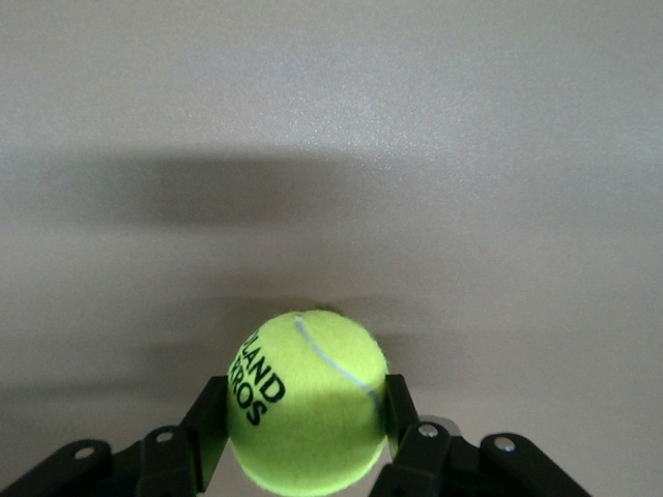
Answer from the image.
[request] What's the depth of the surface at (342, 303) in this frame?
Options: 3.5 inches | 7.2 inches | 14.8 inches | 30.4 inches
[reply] 7.2 inches
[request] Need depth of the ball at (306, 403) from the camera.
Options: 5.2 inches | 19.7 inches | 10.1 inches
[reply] 5.2 inches
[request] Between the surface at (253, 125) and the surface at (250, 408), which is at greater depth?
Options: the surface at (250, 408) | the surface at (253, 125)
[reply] the surface at (253, 125)
